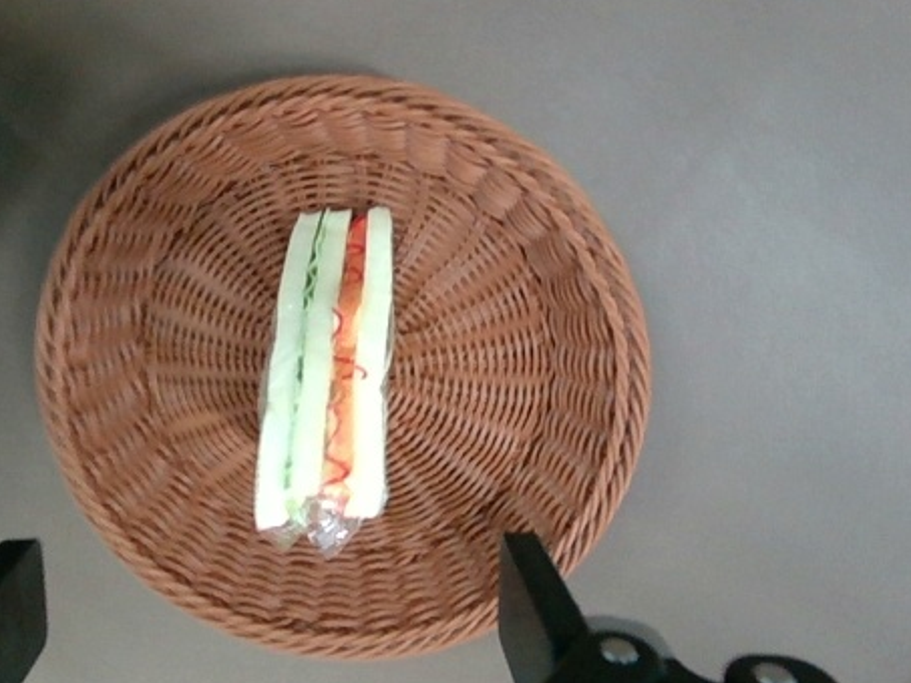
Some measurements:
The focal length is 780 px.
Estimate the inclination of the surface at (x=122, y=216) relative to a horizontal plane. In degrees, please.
~62 degrees
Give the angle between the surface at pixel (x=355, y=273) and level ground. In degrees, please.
~50 degrees
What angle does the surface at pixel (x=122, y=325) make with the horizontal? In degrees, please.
~58 degrees
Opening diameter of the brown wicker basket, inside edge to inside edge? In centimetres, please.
~27 cm
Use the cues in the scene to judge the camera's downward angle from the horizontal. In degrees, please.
~73 degrees
